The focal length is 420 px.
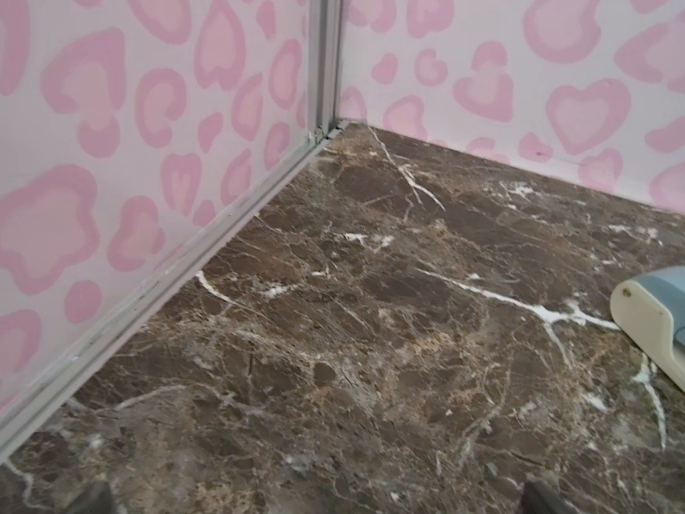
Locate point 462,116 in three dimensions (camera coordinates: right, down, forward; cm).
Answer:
(14.0, -15.5, 51.4)

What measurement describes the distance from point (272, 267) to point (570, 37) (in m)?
0.36

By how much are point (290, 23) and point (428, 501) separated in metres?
0.44

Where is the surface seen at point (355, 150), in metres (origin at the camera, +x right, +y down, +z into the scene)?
(0.012, -0.113, 0.485)

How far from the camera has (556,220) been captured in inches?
16.38

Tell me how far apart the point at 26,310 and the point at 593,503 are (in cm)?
37.1

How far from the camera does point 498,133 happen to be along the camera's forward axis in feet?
1.66

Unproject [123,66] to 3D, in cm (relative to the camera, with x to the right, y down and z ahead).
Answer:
(-15.9, -12.8, 29.4)

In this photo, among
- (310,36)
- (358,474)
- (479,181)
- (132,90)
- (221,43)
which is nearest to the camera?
(358,474)

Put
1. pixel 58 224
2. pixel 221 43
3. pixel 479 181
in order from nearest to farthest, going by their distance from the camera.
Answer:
pixel 58 224
pixel 221 43
pixel 479 181

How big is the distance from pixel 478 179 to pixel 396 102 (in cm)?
15.2

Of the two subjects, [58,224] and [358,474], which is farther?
[58,224]

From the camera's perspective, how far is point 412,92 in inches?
20.63

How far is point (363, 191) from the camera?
1.404 feet

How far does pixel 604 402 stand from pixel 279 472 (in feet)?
0.69

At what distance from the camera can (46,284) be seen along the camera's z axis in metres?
0.29

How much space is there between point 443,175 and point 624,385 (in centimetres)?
24.9

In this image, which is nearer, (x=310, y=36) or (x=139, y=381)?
(x=139, y=381)

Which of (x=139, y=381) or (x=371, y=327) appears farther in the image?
(x=371, y=327)

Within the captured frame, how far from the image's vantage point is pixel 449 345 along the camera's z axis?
0.988 feet

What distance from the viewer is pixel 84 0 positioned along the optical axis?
256 millimetres

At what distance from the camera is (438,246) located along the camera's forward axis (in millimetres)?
376

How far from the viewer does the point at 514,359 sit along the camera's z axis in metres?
0.30
